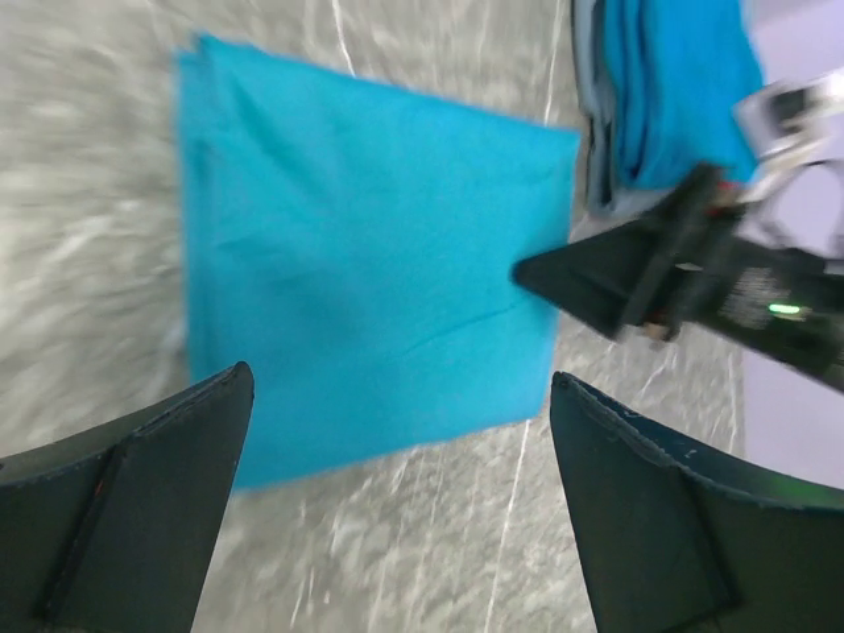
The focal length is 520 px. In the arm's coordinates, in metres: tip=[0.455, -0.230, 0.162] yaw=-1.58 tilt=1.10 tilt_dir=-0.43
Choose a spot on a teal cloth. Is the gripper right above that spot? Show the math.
Teal cloth: at (361, 214)
Where the gripper would land: (261, 370)
Error right in the image ≈ 0.047 m
Error up in the image ≈ 0.078 m
Image right, in the arm's axes = (cos(yaw), sin(yaw)) = (cos(-1.58), sin(-1.58)) = (-0.009, -1.000)
Image up, in the arm's axes = (-sin(yaw), cos(yaw)) = (1.000, -0.009)
Move = error right · image right + error up · image up = 0.047 · (-0.009, -1.000) + 0.078 · (1.000, -0.009) = (0.078, -0.048) m
Target = tip + move = (0.455, -0.230) + (0.078, -0.048) = (0.533, -0.278) m
Length of the move = √(0.078² + (-0.048)²) = 0.092 m
Lined up (within 0.02 m)? 0.092 ≥ 0.02, so no
